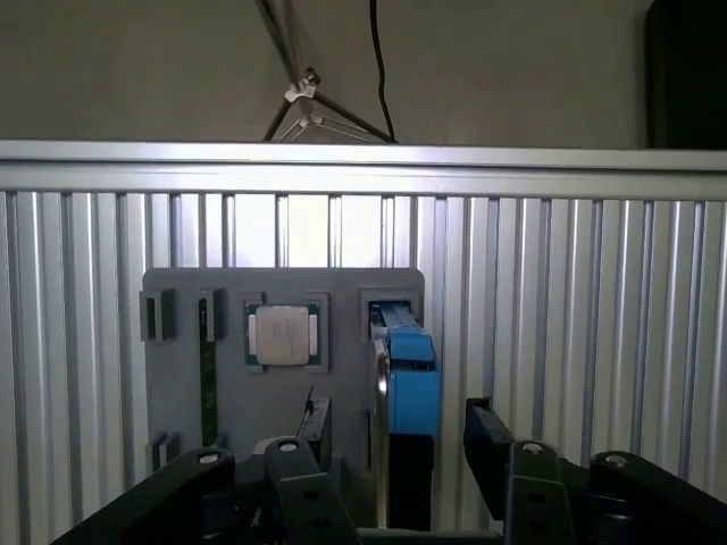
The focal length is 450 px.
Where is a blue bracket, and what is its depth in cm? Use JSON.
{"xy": [415, 380], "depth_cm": 18.5}
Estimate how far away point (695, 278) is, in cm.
35.6
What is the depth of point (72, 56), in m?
1.136
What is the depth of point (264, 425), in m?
0.333
